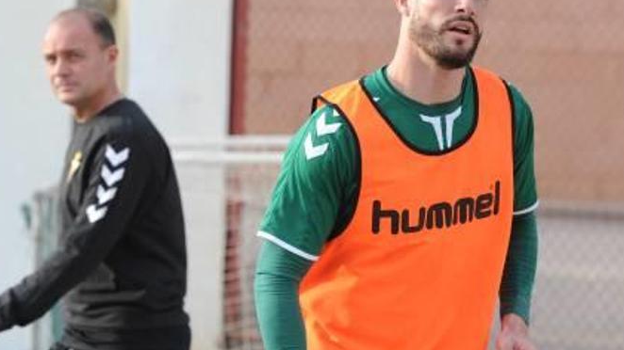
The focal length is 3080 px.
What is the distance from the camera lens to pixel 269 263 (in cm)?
660

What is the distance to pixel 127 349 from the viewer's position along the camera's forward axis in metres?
8.97

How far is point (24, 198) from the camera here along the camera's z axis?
13.7 meters

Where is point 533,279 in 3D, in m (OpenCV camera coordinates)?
(0.55, 0.26, 7.60)

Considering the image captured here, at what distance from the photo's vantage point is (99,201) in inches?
347

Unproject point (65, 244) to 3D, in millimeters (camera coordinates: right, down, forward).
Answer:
(-701, 197, 8748)

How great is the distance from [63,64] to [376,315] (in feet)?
9.08

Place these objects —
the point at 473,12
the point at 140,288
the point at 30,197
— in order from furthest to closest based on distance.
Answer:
the point at 30,197
the point at 140,288
the point at 473,12

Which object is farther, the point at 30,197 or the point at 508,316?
the point at 30,197

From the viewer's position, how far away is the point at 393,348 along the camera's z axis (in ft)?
22.4

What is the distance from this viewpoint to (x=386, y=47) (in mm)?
23983

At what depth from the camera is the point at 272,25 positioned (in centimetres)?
2412

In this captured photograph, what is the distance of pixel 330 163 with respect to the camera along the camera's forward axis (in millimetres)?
6570

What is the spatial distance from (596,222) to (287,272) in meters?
18.2

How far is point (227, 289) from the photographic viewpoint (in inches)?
569

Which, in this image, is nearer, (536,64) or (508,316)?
(508,316)

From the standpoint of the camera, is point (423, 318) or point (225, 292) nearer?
point (423, 318)

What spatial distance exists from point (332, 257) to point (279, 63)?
16.8 metres

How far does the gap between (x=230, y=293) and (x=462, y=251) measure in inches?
302

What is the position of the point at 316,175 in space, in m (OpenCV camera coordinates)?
(0.01, 0.00, 6.55)

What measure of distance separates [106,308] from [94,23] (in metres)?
0.99

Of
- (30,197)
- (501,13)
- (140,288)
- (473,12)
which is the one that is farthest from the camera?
(501,13)

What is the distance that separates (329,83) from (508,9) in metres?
1.84
